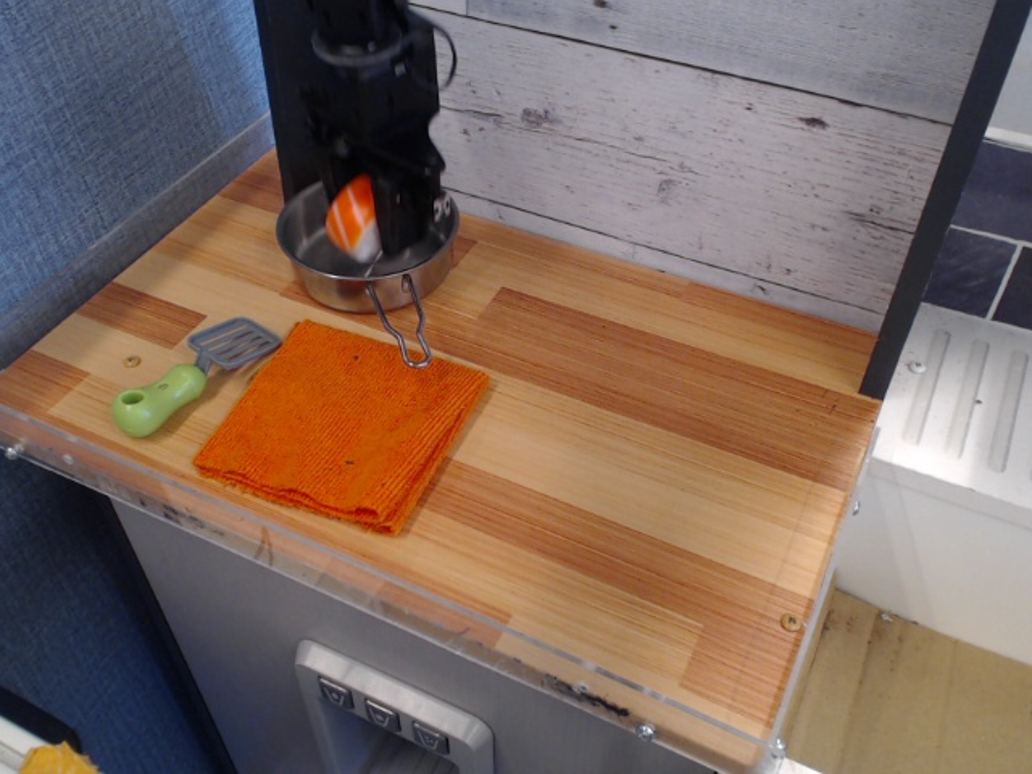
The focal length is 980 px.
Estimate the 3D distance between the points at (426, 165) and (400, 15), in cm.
6.6
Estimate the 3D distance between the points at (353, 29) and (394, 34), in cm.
2.3
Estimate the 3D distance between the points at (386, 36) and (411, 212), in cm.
8.6
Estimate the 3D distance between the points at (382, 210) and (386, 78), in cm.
6.4
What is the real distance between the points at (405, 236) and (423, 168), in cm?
6.0
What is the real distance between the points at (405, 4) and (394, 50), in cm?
2.0
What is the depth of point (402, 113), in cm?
47.0
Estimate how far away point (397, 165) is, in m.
0.474
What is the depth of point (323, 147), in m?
0.494
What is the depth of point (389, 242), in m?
0.498
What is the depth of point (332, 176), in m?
0.504
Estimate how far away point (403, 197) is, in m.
0.476
